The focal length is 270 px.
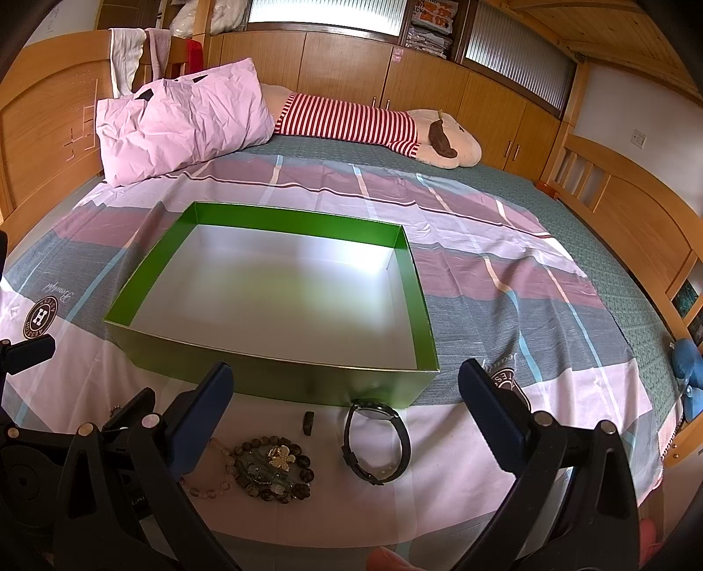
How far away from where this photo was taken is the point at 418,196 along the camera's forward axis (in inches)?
23.79

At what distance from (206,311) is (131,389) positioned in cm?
12.2

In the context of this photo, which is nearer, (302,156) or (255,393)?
(255,393)

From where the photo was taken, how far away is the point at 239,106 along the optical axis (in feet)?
1.984

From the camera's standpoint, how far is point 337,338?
275mm

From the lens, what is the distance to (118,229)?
340mm

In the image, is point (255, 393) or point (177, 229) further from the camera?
point (177, 229)

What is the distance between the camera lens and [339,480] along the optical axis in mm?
172

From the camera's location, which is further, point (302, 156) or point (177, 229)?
point (302, 156)

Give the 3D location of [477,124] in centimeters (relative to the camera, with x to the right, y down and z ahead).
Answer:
(65.1, -80.6, 106.1)

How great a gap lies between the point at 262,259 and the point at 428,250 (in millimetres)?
262

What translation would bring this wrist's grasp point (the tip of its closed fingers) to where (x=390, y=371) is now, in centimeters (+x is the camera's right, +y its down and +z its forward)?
(2.9, 2.2, 4.8)

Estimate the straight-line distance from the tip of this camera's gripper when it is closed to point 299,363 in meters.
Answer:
0.054

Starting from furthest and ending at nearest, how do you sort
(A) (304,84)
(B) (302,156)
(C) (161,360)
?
1. (A) (304,84)
2. (B) (302,156)
3. (C) (161,360)

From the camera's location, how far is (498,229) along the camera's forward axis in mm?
565

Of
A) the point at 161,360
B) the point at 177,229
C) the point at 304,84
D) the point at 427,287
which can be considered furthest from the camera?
the point at 304,84

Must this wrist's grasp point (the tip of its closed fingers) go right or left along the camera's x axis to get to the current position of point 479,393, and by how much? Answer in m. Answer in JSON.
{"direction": "right", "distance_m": 0.047}

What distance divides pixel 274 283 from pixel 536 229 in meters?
0.695

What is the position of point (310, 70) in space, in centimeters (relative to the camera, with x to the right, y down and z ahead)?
(-15.9, -93.1, 89.1)

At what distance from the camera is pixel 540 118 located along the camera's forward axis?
98.8 centimetres

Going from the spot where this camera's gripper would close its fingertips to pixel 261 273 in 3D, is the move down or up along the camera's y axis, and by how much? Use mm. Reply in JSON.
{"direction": "up", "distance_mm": 51}

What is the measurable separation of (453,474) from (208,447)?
208 mm

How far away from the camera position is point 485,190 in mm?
802

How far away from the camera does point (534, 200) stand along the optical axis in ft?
3.058

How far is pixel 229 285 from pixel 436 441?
0.279 meters

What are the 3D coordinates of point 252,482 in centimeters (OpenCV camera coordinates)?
(-7.1, 14.7, 15.5)

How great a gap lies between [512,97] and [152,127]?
1.526 metres
